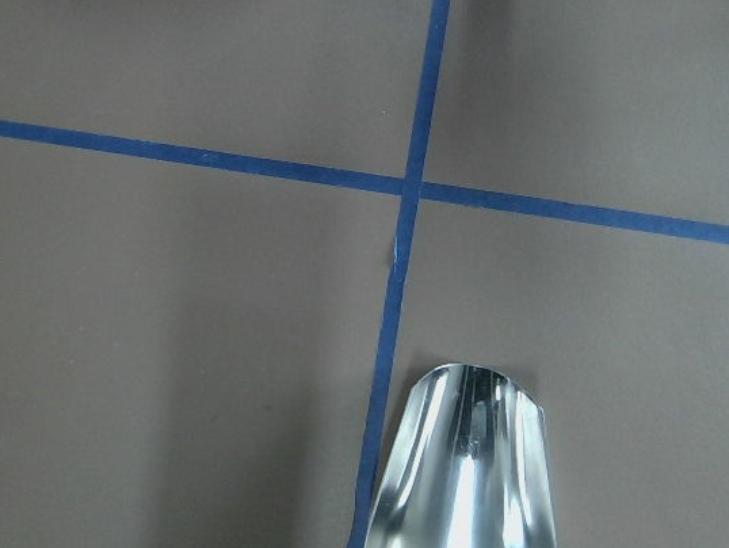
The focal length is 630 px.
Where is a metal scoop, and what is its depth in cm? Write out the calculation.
Pixel: (465, 493)
Edges: (388, 461), (545, 461)
Size in the image = 545 − 388 = 157 px
True size ≈ 8.4 cm
Depth = focal length × true size ÷ size in the image = 630 × 8.4 ÷ 157 = 33.7 cm
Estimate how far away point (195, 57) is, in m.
0.373
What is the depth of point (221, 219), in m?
0.368
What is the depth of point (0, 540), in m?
0.373
